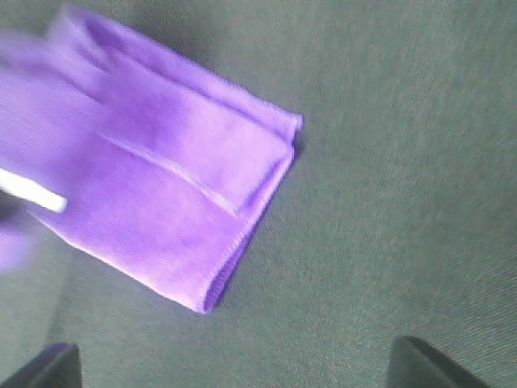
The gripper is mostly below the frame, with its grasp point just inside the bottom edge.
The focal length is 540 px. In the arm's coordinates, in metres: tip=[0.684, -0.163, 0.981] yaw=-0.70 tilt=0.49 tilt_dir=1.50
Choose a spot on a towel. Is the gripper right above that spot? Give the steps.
Towel: pixel (145, 183)
Where the gripper would land: (333, 299)
Offset right in the image ≈ -0.128 m
Offset up in the image ≈ 0.078 m
Image right, in the arm's axes = (cos(yaw), sin(yaw)) = (cos(-0.70), sin(-0.70)) = (0.765, -0.644)
Image up, in the arm's axes = (-sin(yaw), cos(yaw)) = (0.644, 0.765)
Move = offset right × image right + offset up × image up = -0.128 × (0.765, -0.644) + 0.078 × (0.644, 0.765) = (-0.048, 0.142) m
New position = tip + move = (0.684, -0.163) + (-0.048, 0.142) = (0.636, -0.021) m
Distance to move = √((-0.048)² + 0.142²) = 0.150 m
Lined up (within 0.02 m)? 0.150 ≥ 0.02, so no
